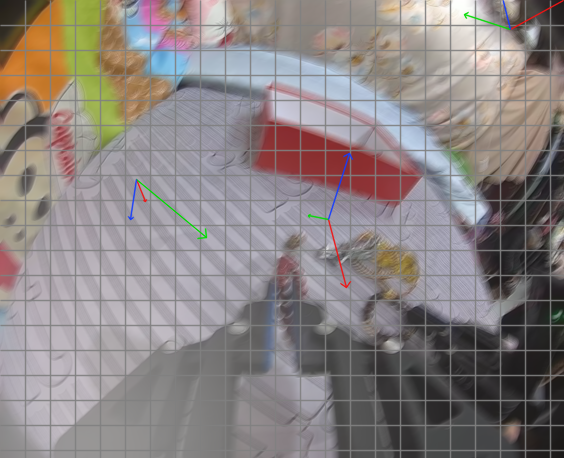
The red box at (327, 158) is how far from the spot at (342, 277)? 133 millimetres
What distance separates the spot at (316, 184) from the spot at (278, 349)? 195 millimetres
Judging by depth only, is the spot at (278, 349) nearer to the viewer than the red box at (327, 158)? Yes
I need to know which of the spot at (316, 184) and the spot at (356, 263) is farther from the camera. The spot at (316, 184)
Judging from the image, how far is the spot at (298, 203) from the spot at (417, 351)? 202 millimetres
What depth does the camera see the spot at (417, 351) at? 158 millimetres
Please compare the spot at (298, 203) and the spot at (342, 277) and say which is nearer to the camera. The spot at (342, 277)
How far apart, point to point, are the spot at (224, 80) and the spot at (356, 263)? 438 millimetres
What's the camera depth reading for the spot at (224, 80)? 374 millimetres
